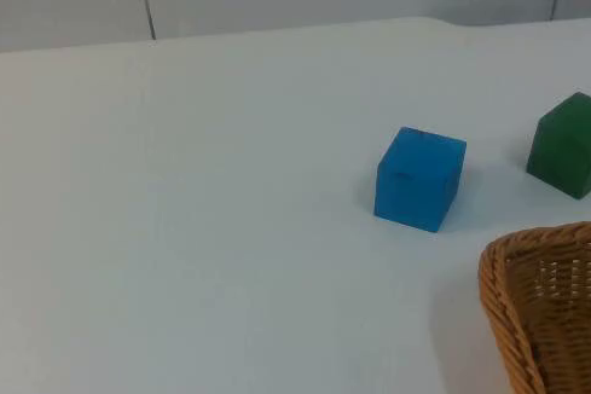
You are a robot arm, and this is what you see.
If a laser pointer's dot moved from the blue cube at (x=419, y=178) to the green cube at (x=577, y=145) on a screen displaying this picture, would it travel left or right?
Answer: Right
Imagine showing someone this image flipped left-to-right; which object would they see farther right, the green cube at (x=577, y=145) or the blue cube at (x=419, y=178)?
Answer: The blue cube
